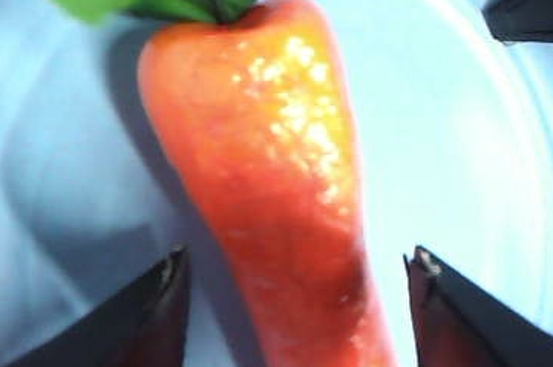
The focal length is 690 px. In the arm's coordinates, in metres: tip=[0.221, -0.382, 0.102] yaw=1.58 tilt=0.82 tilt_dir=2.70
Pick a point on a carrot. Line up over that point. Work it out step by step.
Carrot: at (282, 208)
Where the gripper would land: (256, 287)
Gap right in the image ≈ 0.001 m
Gap up in the image ≈ 0.015 m
Image right, in the arm's axes = (cos(yaw), sin(yaw)) = (cos(1.58), sin(1.58)) = (-0.009, 1.000)
Image up, in the arm's axes = (-sin(yaw), cos(yaw)) = (-1.000, -0.009)
Move = gap right × image right + gap up × image up = 0.001 × (-0.009, 1.000) + 0.015 × (-1.000, -0.009) = (-0.015, 0.001) m
Goal = tip + move = (0.221, -0.382) + (-0.015, 0.001) = (0.206, -0.381) m
Length of the move = √((-0.015)² + 0.001²) = 0.015 m
Lined up before the move (within 0.02 m)? 0.015 < 0.02, so yes
